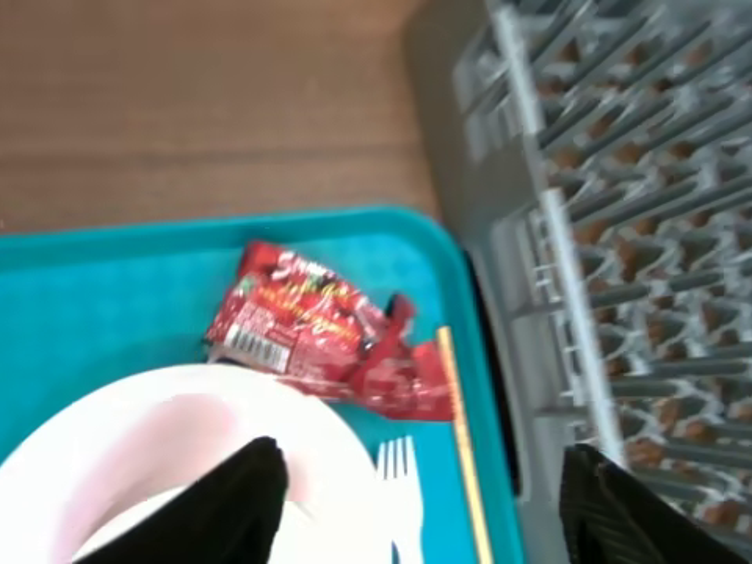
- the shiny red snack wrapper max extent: 0.118 metres.
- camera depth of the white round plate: 0.248 metres.
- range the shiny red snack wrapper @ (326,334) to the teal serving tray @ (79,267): 0.129 metres.
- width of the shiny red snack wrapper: 0.060 metres.
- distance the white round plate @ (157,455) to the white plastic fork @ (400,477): 0.125 metres.
